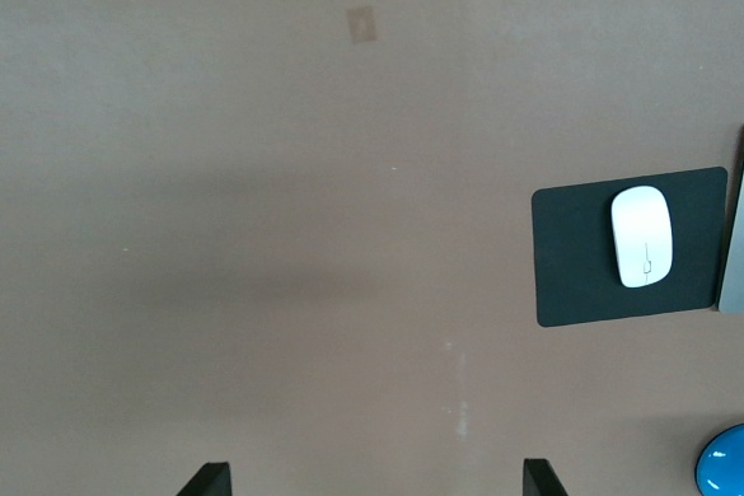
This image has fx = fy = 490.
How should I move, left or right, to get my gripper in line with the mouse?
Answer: I'm going with right.
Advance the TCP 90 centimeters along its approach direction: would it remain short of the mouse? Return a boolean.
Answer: false
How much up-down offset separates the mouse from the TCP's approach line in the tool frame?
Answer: Estimate: 10.3 centimeters up.
